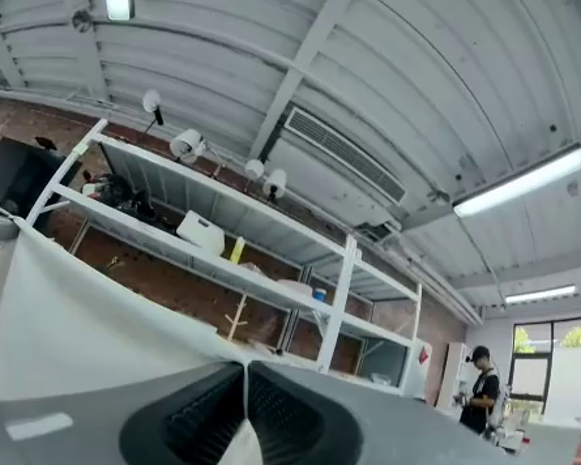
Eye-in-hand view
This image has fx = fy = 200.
Operator: What's the depth to the spot at pixel (166, 217)? No need to be exact. Don't use digits.
Robot: one hundred forty-five centimetres
Operator: Where along the depth axis is the spot at pixel (230, 131), counting from the camera? No need to be exact. Don't use digits.
Robot: one hundred ninety-three centimetres
Operator: Find which of the spot at pixel (370, 336) and the spot at pixel (140, 154) lies farther from the camera.
Robot: the spot at pixel (370, 336)
Operator: Can you see whether the spot at pixel (362, 314) or the spot at pixel (129, 259) is farther from the camera?
Robot: the spot at pixel (362, 314)
Operator: Please report the distance between the lens and the spot at pixel (347, 240). No need to be exact. Don't use digits.
Robot: one hundred forty-four centimetres
Operator: Let me check the distance from the spot at pixel (362, 314) to the spot at pixel (230, 131). No need to be exact. Don't use digits.
Robot: two hundred forty-five centimetres
